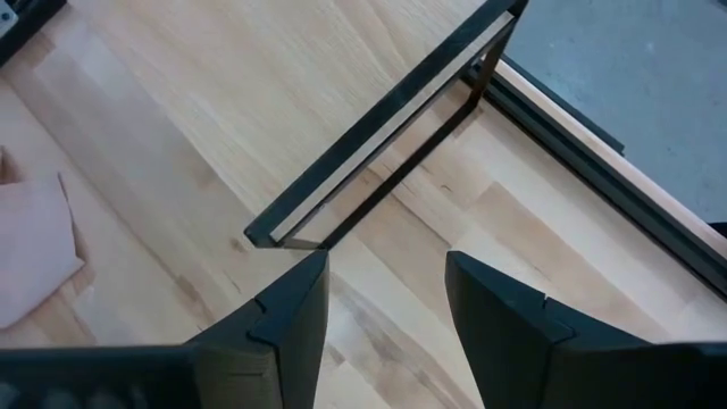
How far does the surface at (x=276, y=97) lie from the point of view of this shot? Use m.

0.229

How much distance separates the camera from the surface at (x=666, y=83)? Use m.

1.145

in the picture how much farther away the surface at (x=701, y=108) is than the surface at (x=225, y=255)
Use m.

0.752

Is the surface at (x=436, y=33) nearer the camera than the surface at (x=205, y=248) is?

Yes.

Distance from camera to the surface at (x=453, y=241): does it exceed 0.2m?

Yes.

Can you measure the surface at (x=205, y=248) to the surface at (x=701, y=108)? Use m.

1.455

